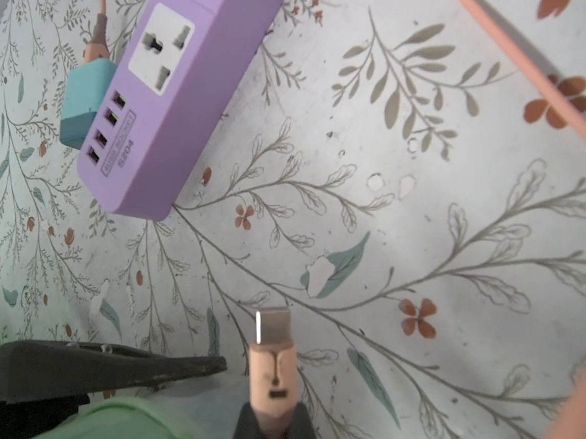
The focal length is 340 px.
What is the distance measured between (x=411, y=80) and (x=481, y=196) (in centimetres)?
5.0

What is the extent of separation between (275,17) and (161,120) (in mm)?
73

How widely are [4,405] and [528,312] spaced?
0.602ft

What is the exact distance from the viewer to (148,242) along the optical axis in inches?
7.75

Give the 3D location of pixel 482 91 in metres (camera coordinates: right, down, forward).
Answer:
(0.067, -0.042, 0.126)

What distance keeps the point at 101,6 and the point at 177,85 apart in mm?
156

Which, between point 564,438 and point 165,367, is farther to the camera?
point 165,367

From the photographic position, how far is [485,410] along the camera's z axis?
11.4 cm

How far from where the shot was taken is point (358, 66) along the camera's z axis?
149 millimetres

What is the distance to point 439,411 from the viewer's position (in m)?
0.120

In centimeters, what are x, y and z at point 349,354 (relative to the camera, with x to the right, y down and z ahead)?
(2.2, 5.0, 13.6)

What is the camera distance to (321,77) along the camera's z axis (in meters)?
0.156

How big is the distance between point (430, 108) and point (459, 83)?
12 millimetres

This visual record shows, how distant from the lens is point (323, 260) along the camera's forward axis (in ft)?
0.479

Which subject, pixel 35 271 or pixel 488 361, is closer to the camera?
pixel 488 361

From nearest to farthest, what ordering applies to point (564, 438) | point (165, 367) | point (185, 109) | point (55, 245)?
point (564, 438), point (165, 367), point (185, 109), point (55, 245)

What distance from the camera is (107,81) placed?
195 millimetres

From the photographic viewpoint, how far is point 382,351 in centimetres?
13.1

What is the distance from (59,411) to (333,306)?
0.376ft

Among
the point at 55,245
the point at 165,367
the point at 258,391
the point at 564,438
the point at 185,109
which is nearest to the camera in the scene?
the point at 258,391

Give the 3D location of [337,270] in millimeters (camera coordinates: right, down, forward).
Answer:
(18, 20, 143)

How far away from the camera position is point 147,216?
0.182 metres

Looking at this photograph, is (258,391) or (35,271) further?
(35,271)
